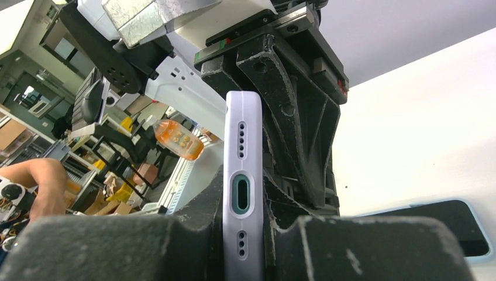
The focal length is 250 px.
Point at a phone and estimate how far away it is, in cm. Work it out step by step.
Position in the image: (243, 180)
Edge pixels: (223, 186), (263, 185)
Size in pixels = √((263 − 223)² + (186 − 185)²) = 40 px
Physical size ≈ 1.3 cm
Depth = focal length × physical size / size in pixels = 250 × 1.3 / 40 = 8.1 cm
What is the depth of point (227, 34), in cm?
15.0
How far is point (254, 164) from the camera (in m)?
0.085
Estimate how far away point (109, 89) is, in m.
0.547
